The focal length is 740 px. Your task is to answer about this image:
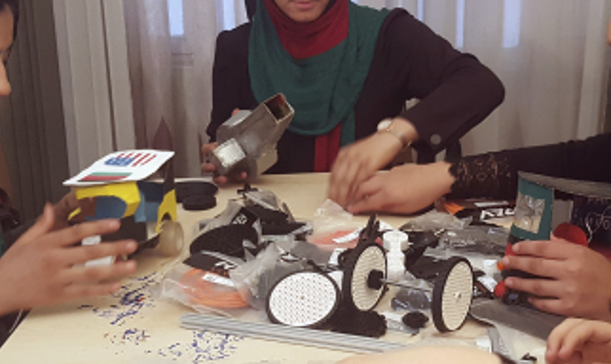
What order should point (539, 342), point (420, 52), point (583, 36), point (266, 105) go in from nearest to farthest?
1. point (539, 342)
2. point (266, 105)
3. point (420, 52)
4. point (583, 36)

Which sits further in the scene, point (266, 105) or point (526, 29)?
point (526, 29)

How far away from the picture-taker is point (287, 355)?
34.6 inches

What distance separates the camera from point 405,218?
1.37m

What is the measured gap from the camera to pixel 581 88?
244 centimetres

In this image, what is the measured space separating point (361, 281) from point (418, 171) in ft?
1.73

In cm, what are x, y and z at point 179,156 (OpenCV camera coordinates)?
(-42, -8, 259)

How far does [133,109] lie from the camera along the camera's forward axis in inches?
101

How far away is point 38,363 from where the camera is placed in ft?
2.93

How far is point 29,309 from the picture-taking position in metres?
1.03

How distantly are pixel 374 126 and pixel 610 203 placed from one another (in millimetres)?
950

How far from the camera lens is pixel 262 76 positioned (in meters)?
2.01

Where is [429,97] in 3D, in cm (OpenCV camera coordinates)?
(29, -20, 171)

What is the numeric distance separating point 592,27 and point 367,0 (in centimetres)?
75

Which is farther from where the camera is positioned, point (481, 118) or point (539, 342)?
point (481, 118)

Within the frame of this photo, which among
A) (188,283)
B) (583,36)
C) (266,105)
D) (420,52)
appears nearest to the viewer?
(188,283)

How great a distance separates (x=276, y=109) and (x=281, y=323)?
0.68 m

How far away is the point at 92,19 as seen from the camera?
8.01ft

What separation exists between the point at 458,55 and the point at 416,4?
594 millimetres

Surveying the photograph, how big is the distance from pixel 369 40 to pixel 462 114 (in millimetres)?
390

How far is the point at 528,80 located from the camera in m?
2.48

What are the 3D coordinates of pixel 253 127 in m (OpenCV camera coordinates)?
(-0.10, -0.11, 1.54)

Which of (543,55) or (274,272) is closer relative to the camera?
(274,272)
